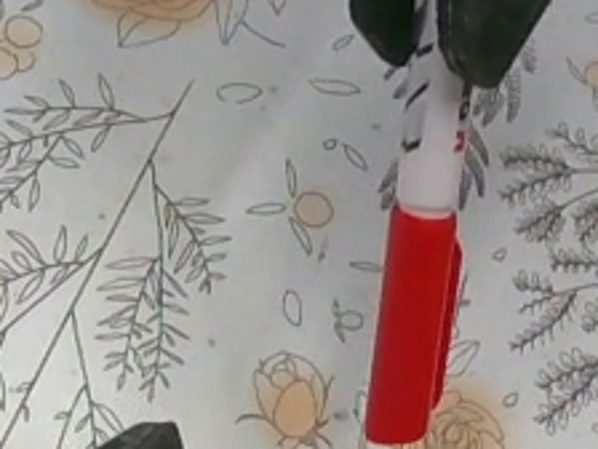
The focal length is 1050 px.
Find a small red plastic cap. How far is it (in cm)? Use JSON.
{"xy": [423, 257], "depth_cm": 16.7}
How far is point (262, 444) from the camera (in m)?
0.225
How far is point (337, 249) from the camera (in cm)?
24.8
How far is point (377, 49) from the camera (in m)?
0.157
